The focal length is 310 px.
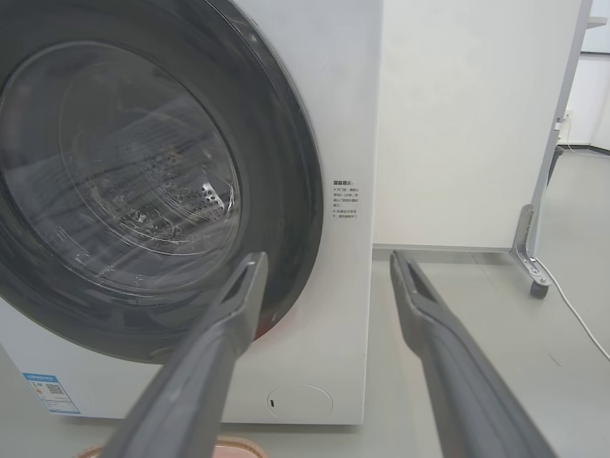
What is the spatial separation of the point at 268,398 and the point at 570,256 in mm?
1249

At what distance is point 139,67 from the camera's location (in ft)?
1.182

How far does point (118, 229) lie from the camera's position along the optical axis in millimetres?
487

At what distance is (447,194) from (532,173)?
26.7 cm

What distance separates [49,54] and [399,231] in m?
0.905

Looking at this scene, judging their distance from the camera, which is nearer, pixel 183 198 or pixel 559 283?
pixel 183 198

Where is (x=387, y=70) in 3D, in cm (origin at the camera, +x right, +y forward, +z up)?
(21.9, 84.1, 42.0)

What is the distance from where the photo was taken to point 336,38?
1.074 ft

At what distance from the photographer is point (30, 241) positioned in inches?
17.63

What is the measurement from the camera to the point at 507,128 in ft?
2.856

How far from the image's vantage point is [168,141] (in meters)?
0.428

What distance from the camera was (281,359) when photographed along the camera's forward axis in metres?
0.499

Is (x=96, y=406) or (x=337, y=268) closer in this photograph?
(x=337, y=268)

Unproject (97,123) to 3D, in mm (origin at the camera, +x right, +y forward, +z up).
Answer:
(-262, 431, 132)

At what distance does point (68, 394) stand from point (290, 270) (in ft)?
1.657

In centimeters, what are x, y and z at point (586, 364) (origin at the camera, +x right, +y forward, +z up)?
(66.3, 63.6, -31.9)

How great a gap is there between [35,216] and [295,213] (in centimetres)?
35.7

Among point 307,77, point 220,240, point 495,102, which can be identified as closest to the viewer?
point 307,77

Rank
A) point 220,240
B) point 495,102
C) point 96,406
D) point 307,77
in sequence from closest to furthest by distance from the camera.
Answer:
1. point 307,77
2. point 220,240
3. point 96,406
4. point 495,102

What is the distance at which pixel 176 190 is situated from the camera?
0.458 meters

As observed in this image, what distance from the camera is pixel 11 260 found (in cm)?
44.3

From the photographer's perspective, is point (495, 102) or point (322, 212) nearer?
point (322, 212)

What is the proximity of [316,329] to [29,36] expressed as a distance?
0.475 metres
